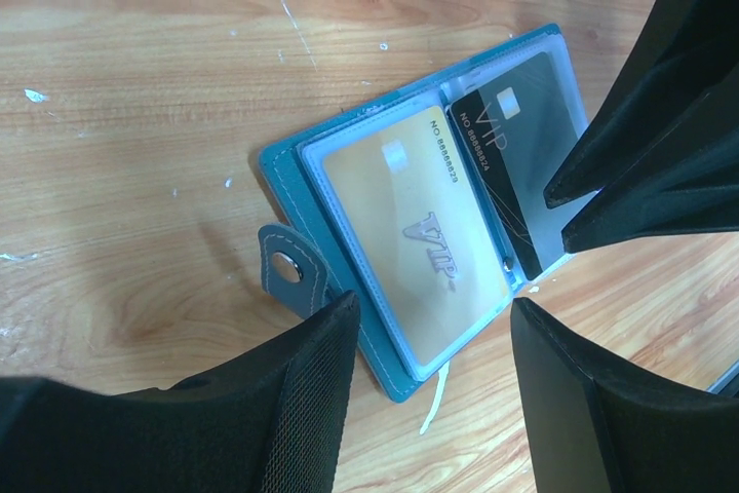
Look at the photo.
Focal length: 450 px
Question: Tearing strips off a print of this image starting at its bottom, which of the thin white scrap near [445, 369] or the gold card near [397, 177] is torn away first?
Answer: the thin white scrap

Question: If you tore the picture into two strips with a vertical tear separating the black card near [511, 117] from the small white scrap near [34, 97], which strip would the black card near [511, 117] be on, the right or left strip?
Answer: right

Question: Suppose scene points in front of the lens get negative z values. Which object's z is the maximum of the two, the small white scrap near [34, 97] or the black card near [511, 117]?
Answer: the small white scrap

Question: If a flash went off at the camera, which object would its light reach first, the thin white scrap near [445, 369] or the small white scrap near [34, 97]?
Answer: the small white scrap

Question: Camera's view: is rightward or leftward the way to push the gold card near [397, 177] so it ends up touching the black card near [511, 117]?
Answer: rightward

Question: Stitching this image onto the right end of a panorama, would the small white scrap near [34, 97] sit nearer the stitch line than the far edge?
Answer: yes

